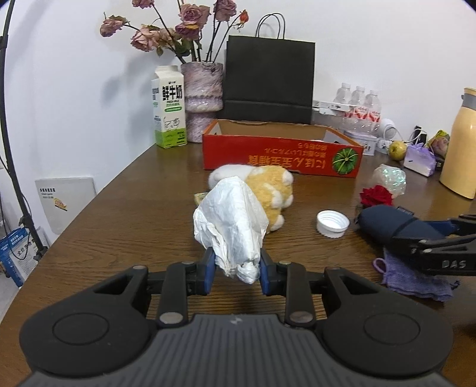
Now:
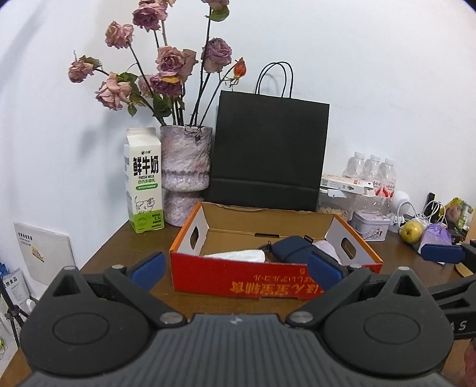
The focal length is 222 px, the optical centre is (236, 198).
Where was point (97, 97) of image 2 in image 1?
[132, 42]
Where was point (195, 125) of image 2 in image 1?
[210, 61]
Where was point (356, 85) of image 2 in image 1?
[340, 31]
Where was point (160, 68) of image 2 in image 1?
[183, 18]
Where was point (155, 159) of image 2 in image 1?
[179, 88]
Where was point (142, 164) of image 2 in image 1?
[169, 91]
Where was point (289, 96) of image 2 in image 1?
[282, 38]
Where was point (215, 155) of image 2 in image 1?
[226, 83]
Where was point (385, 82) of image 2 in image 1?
[366, 29]
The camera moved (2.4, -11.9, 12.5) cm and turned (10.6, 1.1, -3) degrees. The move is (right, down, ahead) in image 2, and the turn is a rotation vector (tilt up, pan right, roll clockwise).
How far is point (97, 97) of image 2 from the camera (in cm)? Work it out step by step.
Match in image 1: (132, 42)
Lens distortion: too large to triangulate
Estimated depth ≈ 32.3 cm
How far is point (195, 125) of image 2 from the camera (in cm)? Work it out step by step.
Match in image 1: (210, 61)
Lens distortion: too large to triangulate
Estimated depth ≈ 45.9 cm
